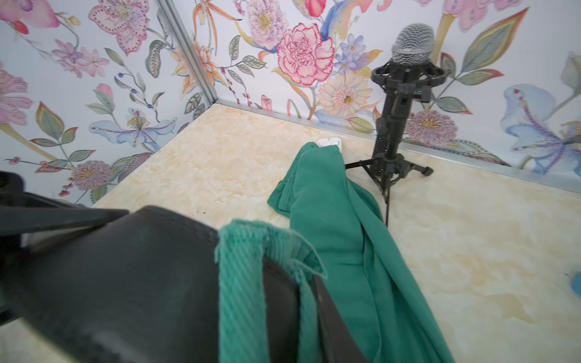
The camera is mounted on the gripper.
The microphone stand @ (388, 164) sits 283 mm from the gripper's fingertips.
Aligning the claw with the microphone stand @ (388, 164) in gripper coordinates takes 161 mm to the right and 41 mm down.
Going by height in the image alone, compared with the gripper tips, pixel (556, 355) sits lower.
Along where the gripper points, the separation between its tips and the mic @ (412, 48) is 244 mm.
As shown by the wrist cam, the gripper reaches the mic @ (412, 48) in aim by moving up.
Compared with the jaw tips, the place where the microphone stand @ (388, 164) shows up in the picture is higher.
